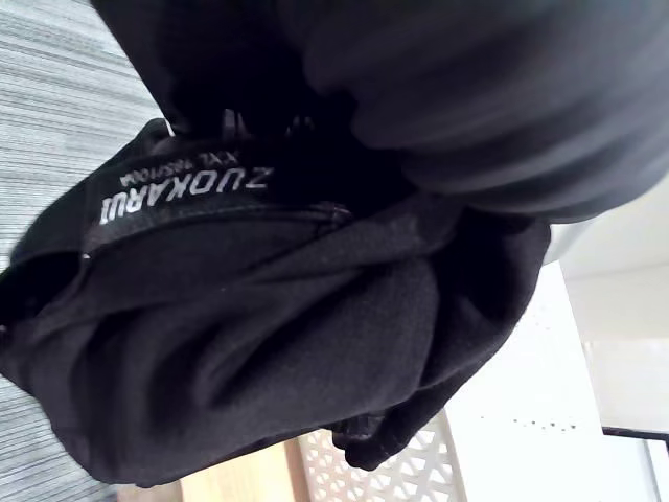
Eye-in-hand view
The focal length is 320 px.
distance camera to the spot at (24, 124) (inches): 20.4
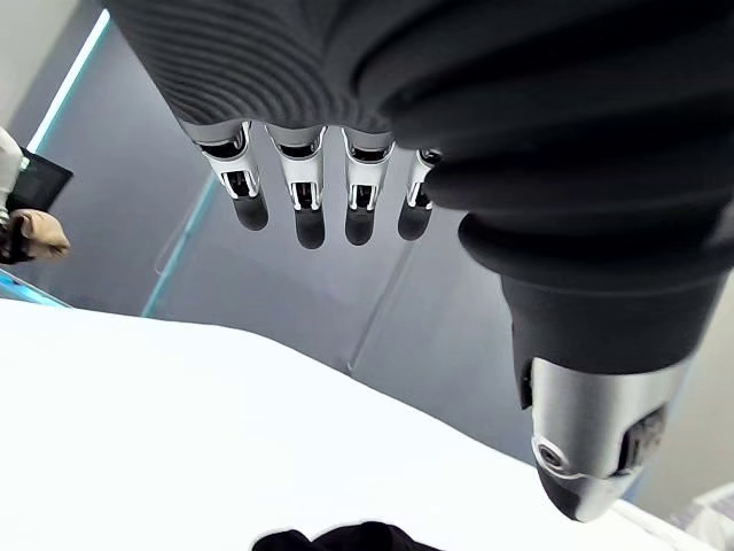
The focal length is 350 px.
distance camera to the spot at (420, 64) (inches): 2.0
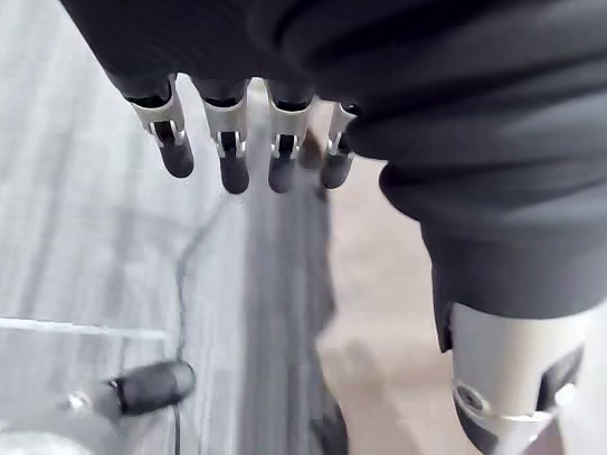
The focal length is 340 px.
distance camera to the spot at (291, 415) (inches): 22.0
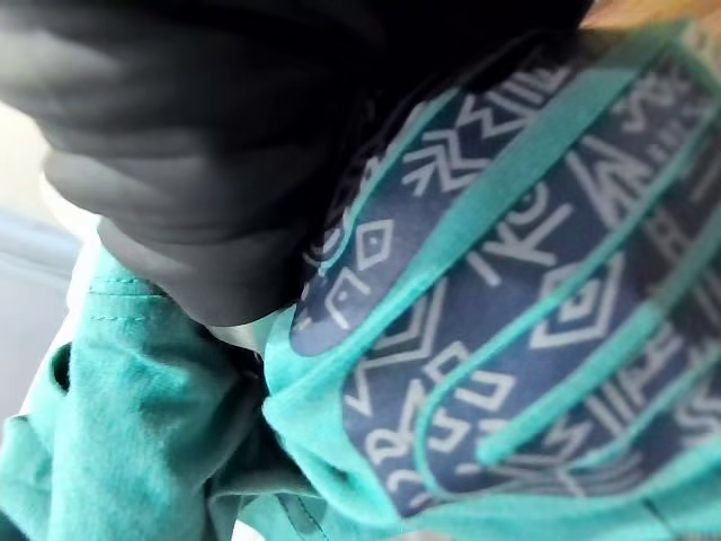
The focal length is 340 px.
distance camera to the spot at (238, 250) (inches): 2.5
